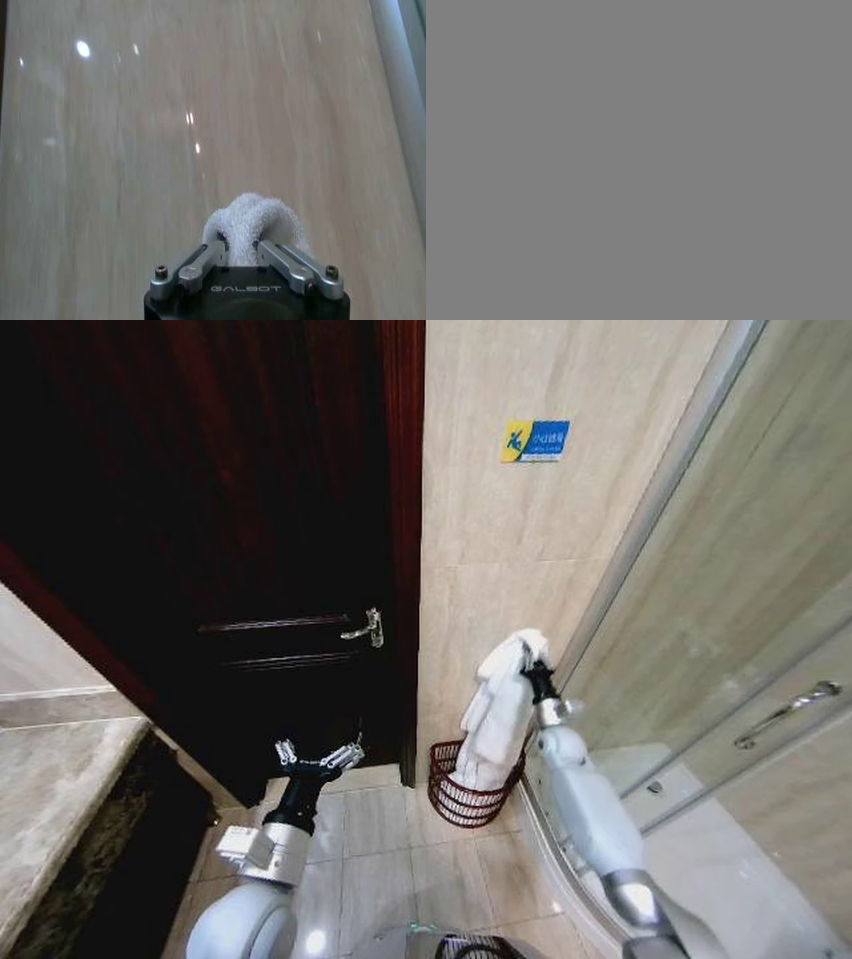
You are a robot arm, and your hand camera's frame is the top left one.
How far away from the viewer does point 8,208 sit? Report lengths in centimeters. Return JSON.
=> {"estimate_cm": 30.3}
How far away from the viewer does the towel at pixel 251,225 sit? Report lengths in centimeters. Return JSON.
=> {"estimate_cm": 17.2}
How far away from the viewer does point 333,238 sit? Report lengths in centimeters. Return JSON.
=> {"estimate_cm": 26.8}
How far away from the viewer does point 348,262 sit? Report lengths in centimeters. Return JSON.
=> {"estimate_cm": 26.2}
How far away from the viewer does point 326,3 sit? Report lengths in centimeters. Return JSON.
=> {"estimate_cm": 31.9}
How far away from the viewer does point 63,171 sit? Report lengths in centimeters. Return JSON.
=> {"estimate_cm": 30.6}
